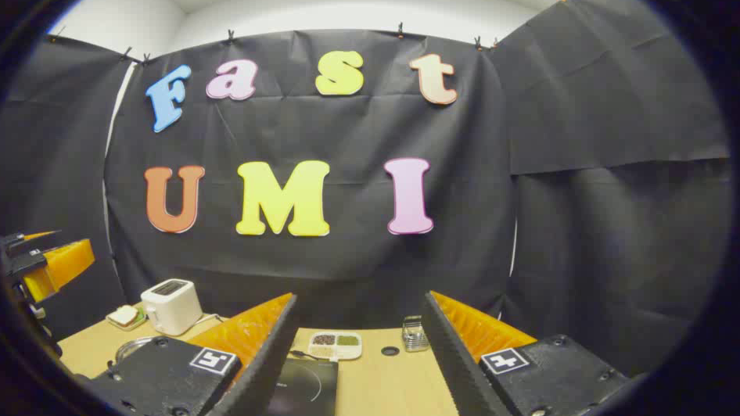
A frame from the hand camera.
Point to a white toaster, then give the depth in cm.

<171, 306>, 54.4 cm

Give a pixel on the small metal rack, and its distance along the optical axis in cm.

<413, 334>, 62.1 cm

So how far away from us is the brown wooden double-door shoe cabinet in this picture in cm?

not found

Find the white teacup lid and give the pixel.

can't see any white teacup lid

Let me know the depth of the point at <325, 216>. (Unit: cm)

89.1

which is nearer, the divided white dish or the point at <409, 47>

divided white dish

